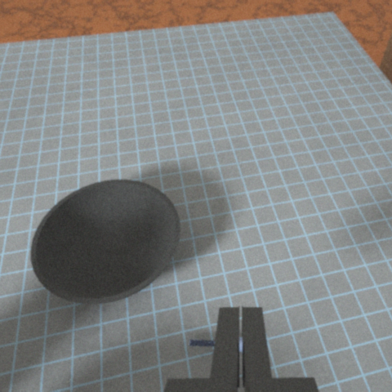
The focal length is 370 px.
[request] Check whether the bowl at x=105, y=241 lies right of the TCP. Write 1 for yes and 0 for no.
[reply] 0
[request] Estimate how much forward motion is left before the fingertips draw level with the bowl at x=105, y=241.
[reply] 9.5 cm
